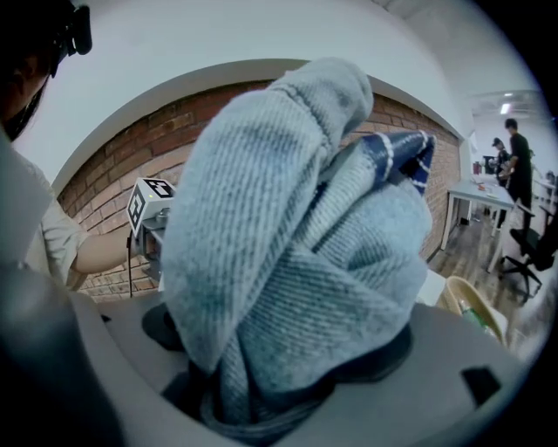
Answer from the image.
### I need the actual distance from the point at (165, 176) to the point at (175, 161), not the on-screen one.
60 mm

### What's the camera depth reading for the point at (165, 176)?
339 mm

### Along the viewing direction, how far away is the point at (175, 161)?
336 mm

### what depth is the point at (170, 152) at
324 mm

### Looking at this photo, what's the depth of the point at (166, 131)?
300 mm

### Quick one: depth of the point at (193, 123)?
317 mm

